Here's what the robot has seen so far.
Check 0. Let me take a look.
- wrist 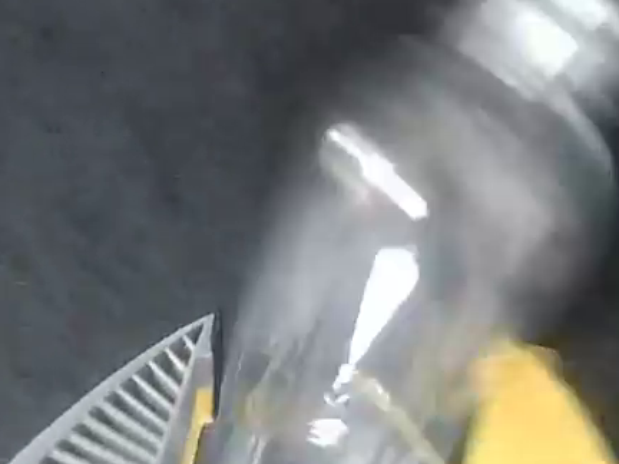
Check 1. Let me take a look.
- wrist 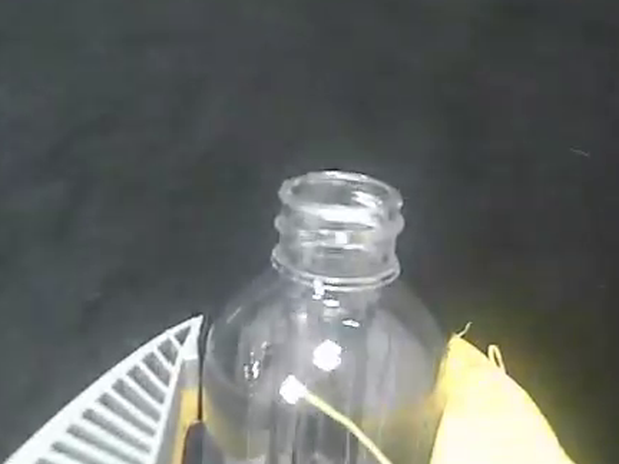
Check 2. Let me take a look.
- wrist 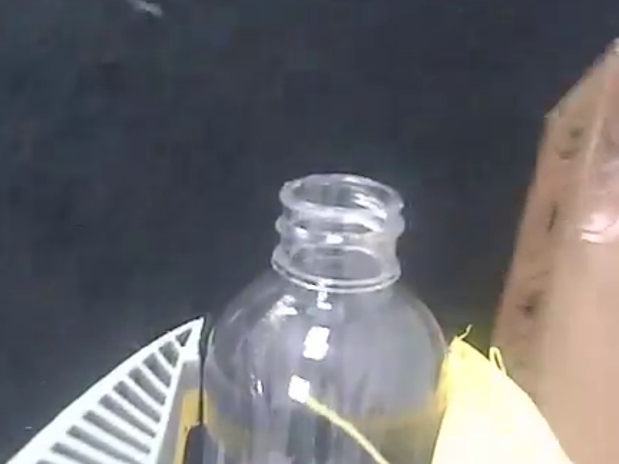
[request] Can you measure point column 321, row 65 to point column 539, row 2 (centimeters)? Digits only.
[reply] 10.4
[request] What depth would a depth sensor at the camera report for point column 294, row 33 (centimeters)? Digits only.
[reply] 28.0
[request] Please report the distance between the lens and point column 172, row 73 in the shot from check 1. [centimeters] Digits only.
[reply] 18.9
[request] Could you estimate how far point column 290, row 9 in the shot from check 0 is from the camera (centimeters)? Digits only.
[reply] 12.6
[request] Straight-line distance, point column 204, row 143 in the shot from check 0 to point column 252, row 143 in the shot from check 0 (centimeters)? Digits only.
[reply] 1.2
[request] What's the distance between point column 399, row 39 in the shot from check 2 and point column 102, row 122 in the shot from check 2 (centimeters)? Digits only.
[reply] 13.0
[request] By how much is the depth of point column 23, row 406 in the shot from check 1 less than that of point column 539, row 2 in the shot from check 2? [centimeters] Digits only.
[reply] 11.3
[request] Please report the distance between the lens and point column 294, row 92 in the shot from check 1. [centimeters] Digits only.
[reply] 18.8
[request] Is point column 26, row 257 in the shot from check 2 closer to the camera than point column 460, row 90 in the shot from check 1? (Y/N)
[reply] N
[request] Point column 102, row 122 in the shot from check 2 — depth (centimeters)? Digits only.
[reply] 25.9
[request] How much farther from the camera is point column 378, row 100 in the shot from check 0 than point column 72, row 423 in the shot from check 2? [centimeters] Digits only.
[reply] 2.3
